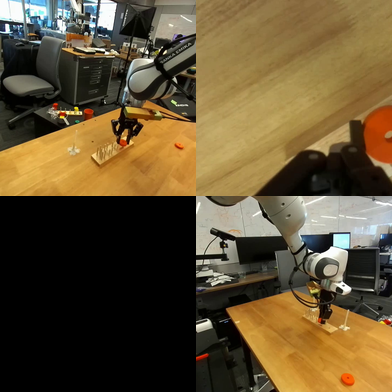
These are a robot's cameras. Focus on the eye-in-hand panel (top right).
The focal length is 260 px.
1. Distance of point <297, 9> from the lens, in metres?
The depth is 0.191 m.
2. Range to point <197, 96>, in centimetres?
Somewhere near 20.6 cm.
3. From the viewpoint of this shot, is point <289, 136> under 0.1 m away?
no
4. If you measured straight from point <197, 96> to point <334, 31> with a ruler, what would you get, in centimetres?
Estimated: 11.0 cm.
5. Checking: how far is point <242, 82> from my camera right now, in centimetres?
It's 20.2 cm away.
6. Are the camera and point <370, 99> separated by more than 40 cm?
no
